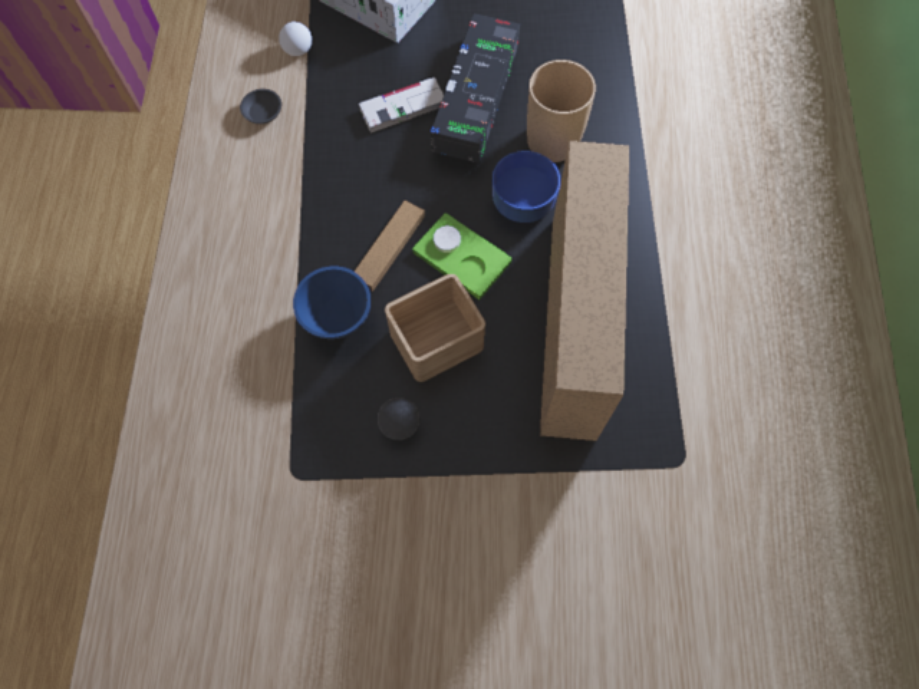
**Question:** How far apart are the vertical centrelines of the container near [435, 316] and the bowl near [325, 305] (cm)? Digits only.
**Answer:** 11.2

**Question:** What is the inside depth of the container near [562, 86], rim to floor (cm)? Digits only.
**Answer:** 9.2

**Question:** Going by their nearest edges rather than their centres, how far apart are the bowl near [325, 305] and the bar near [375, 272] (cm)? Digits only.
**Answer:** 1.4

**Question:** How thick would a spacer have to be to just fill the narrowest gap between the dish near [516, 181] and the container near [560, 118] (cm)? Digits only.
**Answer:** 1.2

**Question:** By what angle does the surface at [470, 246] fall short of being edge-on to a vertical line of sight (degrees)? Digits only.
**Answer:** 90

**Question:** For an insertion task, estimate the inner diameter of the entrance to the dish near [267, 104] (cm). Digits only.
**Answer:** 4.5

